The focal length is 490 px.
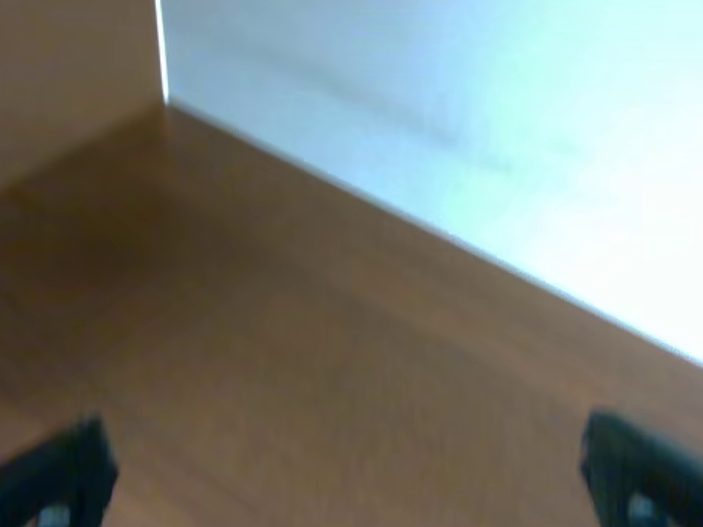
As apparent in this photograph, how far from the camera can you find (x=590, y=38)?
432 millimetres

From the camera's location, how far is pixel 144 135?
0.67 meters

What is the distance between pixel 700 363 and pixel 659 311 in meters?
0.08

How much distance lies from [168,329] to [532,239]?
41.7cm

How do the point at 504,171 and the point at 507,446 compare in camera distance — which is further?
the point at 504,171

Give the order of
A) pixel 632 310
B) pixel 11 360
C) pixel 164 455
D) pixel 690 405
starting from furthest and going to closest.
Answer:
pixel 632 310 > pixel 690 405 > pixel 11 360 > pixel 164 455

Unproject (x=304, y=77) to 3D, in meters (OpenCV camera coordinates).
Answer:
(-0.057, -0.227, 0.600)

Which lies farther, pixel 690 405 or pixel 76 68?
pixel 76 68

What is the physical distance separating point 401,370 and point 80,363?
0.29 metres

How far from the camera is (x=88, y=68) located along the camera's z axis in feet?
1.93

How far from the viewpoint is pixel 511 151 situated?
0.53 metres

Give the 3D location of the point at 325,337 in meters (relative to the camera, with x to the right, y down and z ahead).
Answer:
(-0.026, 0.075, 0.499)

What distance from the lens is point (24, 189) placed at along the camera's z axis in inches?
22.19

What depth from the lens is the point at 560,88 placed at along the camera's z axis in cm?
46.8

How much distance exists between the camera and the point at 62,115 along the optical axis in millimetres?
584

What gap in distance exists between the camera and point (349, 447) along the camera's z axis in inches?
16.71

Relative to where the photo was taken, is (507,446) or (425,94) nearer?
(507,446)

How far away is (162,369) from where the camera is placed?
0.44 meters

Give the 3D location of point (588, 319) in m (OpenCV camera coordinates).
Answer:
(0.283, 0.067, 0.580)

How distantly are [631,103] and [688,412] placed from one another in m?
0.33

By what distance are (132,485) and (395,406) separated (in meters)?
0.23

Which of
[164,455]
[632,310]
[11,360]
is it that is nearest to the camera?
[164,455]

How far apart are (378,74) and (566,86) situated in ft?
0.65
